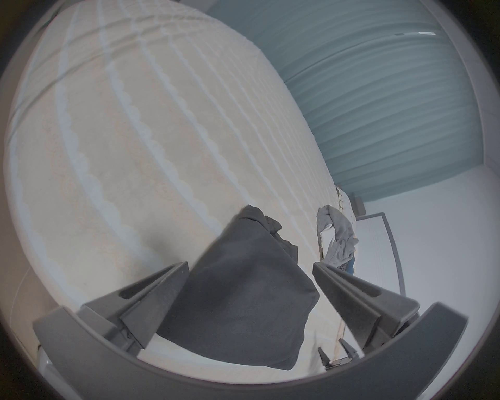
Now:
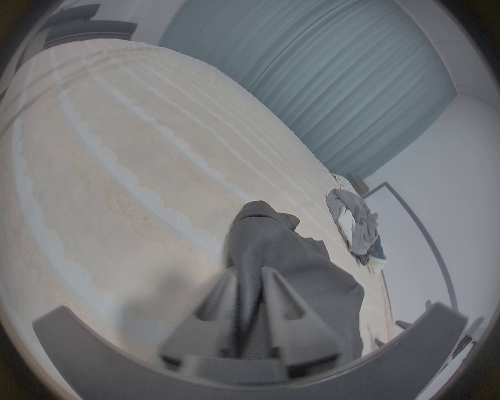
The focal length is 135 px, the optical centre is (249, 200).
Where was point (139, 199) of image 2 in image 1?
[178, 189]
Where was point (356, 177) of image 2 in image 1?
[357, 198]
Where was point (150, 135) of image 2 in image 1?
[189, 133]
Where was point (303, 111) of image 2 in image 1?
[330, 118]
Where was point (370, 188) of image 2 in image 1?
[367, 213]
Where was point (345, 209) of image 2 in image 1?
[331, 226]
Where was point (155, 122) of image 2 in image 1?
[194, 120]
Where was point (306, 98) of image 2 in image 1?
[337, 107]
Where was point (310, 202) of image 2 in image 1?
[300, 212]
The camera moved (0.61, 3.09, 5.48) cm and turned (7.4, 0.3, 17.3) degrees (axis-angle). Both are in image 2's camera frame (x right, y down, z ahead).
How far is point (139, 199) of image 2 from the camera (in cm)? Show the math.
Same point in image 1: (178, 189)
Lens distortion: too large to triangulate
Estimated depth ≈ 8.7 cm
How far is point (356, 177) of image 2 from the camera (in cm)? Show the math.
Same point in image 1: (357, 198)
Lens distortion: too large to triangulate
Estimated depth ≈ 141.6 cm
